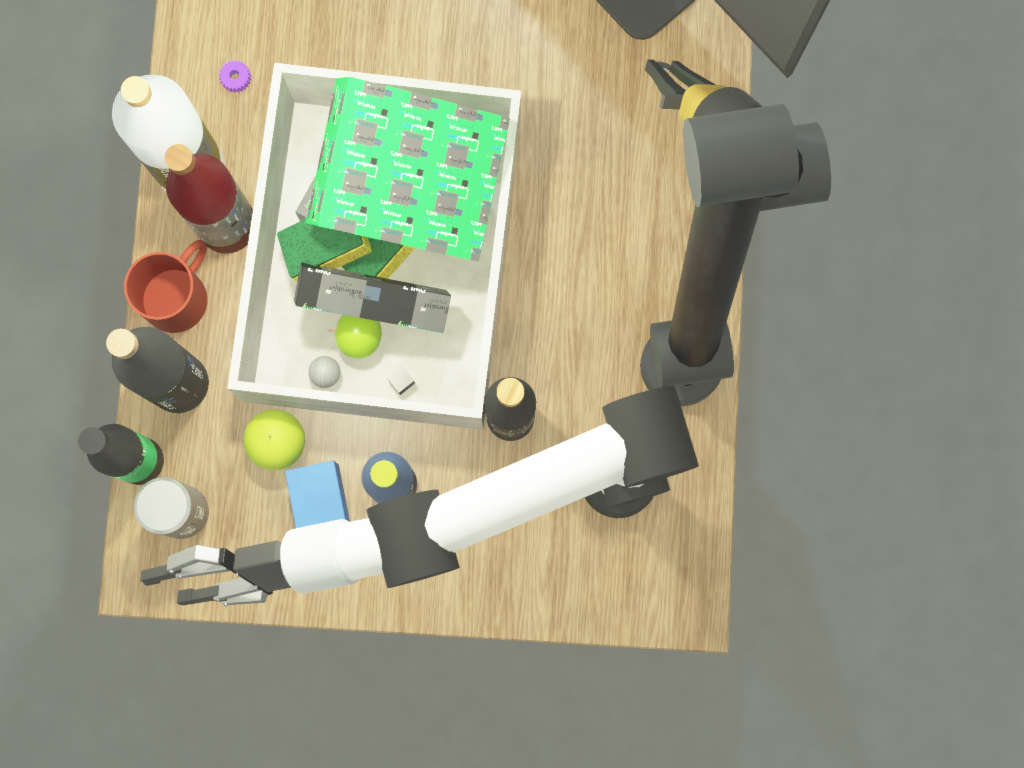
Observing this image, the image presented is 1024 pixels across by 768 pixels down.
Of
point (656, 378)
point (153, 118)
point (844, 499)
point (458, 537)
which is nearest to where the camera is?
point (458, 537)

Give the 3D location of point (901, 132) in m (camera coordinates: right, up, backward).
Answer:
(0.687, 0.443, -2.845)

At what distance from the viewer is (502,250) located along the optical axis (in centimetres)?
194.1

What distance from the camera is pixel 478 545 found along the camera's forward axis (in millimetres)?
1986

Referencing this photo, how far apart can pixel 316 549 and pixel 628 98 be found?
80.9cm

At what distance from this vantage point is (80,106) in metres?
2.852

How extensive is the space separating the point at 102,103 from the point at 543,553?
1.354m

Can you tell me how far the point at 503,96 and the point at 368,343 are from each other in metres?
0.340

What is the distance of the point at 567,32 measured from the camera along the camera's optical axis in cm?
208.0

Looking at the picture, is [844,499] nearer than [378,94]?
No

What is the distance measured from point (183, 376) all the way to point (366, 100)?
1.253 feet

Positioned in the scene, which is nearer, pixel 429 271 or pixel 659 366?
pixel 659 366

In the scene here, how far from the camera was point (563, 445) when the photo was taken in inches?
59.46

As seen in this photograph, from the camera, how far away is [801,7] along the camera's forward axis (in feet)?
5.868

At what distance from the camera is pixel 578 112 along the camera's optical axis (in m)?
2.064

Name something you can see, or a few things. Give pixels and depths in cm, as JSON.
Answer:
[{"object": "gear", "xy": [231, 71], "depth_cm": 205.9}, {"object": "box", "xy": [407, 168], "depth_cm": 186.6}]

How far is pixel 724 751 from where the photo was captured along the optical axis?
269.3 cm

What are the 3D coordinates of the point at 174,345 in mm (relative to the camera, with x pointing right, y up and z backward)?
(-383, 44, -1831)
